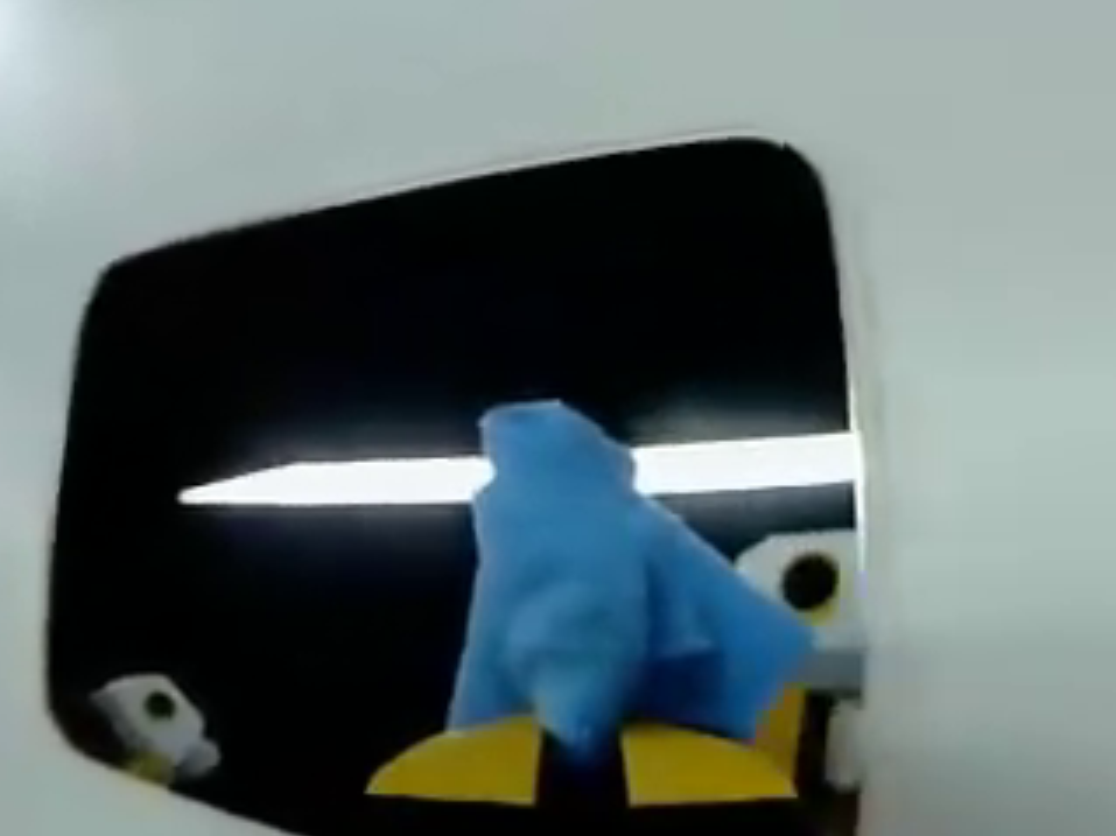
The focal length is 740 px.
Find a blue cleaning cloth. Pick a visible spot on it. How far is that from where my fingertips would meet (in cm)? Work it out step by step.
Where the fingertips would meet: at (607, 690), depth ~ 12.8 cm
Blue cleaning cloth: at (610, 620), depth ~ 10.3 cm
Forward = object depth - fingertip depth = 10.3 - 12.8 = -2.5 cm
Right of the fingertips ~ -0.2 cm
Down from the fingertips ~ -2.2 cm
Total distance = sqrt(forward**2 + right**2 + down**2) = sqrt((-2.5)**2 + (-0.2)**2 + (-2.2)**2) = 3.3 cm
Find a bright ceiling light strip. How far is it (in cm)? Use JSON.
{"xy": [827, 459], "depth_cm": 12.7}
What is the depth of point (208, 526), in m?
0.17
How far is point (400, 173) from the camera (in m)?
0.18
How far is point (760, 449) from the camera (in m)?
0.13
